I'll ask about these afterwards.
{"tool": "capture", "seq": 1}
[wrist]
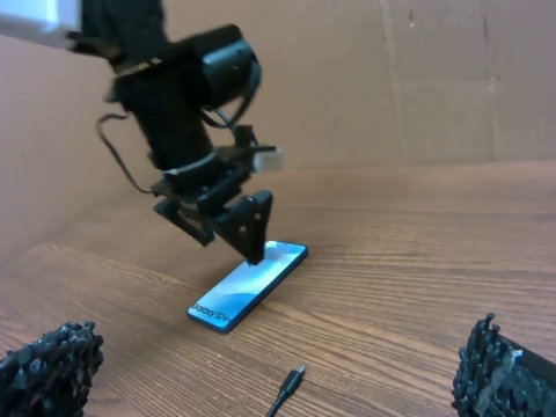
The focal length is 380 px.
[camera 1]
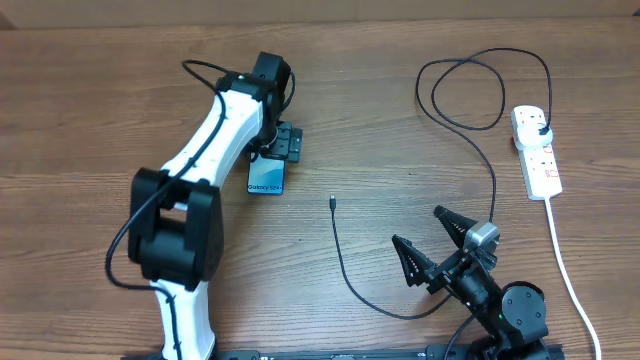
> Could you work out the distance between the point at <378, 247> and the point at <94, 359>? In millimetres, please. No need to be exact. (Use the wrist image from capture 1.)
398 mm
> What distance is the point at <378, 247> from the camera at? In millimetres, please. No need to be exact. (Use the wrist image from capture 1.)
456 mm
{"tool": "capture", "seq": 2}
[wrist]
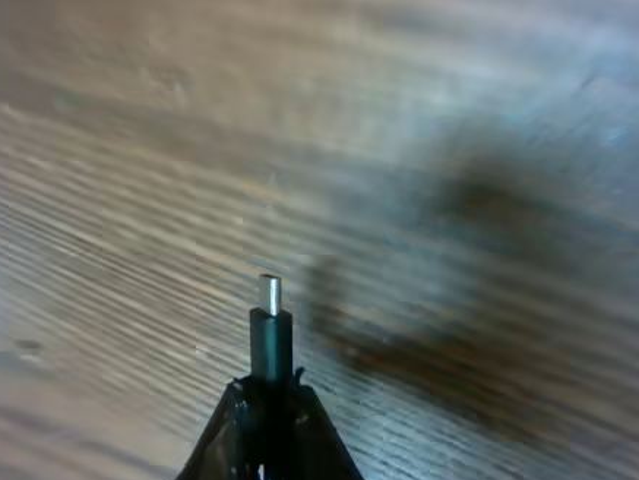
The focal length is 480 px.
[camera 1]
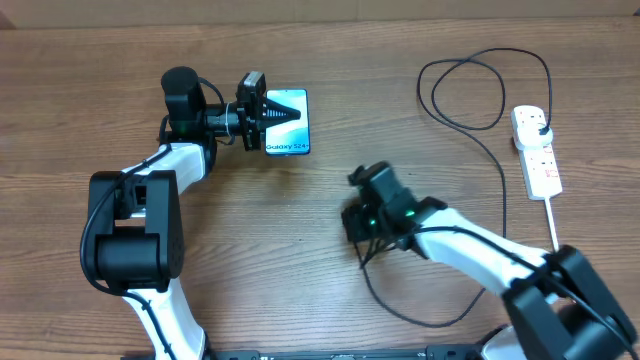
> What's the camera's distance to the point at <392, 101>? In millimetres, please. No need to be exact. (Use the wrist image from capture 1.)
624 mm
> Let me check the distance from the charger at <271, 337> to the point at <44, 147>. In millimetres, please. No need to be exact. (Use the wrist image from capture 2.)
104 mm
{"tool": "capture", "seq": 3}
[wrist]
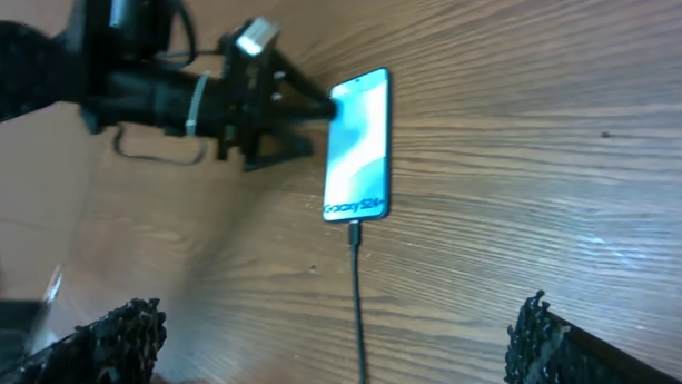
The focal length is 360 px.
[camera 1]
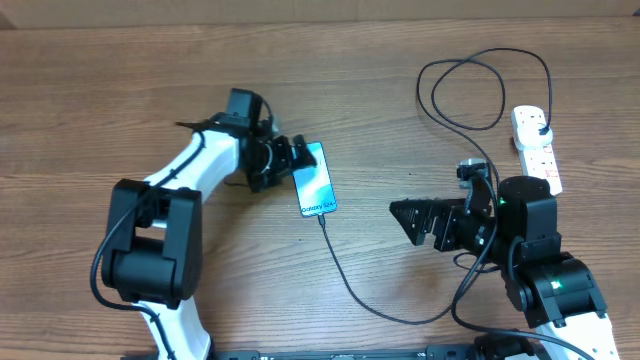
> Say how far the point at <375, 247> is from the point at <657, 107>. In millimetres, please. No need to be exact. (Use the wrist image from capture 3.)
229 mm
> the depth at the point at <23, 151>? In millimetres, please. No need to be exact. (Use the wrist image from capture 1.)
890 mm
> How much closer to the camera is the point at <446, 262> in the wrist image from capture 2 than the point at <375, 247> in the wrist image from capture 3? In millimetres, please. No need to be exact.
225 mm
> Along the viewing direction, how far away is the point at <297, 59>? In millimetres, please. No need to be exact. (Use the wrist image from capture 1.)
698 mm
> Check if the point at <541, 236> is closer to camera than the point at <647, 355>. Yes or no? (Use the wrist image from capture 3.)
No
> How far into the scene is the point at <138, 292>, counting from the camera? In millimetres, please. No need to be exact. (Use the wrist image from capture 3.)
585 mm
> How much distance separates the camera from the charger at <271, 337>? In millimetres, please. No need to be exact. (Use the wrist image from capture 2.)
95 mm
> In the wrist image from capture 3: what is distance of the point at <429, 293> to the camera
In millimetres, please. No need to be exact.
292 mm
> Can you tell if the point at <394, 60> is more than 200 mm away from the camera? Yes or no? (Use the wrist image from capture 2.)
No
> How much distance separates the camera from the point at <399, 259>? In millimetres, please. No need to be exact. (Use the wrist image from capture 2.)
112 mm
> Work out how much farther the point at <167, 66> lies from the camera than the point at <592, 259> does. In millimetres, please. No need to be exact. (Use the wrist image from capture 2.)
27 mm
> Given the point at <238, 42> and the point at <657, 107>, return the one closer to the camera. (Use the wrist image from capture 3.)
The point at <657, 107>
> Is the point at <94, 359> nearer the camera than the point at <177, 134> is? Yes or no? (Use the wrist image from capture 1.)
Yes
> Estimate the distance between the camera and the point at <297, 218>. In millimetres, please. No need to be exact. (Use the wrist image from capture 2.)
119 mm
